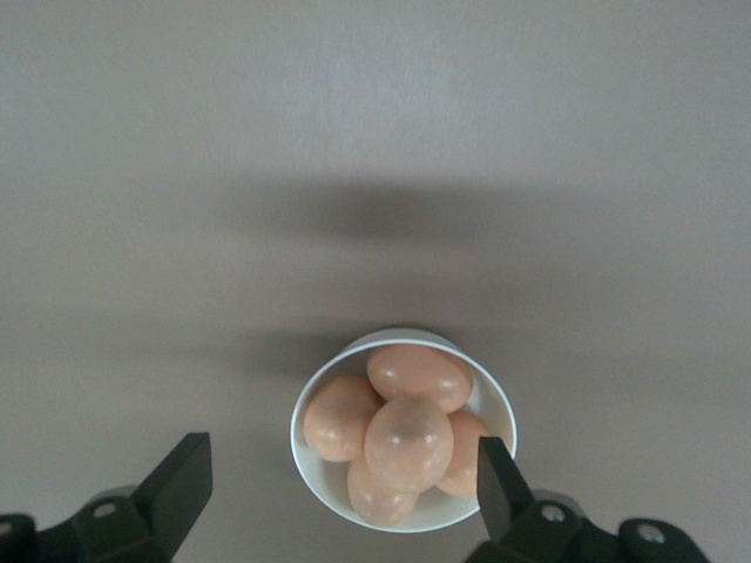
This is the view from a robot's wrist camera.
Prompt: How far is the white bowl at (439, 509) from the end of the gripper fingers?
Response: Approximately 0.129 m.

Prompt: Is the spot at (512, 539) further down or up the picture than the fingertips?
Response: Down.

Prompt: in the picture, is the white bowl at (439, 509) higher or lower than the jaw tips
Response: Lower.

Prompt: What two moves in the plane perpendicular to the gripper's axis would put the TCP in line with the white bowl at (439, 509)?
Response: Right 0.047 m, down 0.082 m.

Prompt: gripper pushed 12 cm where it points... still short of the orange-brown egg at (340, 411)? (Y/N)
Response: N.

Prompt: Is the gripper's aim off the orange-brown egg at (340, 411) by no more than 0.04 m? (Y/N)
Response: Y.

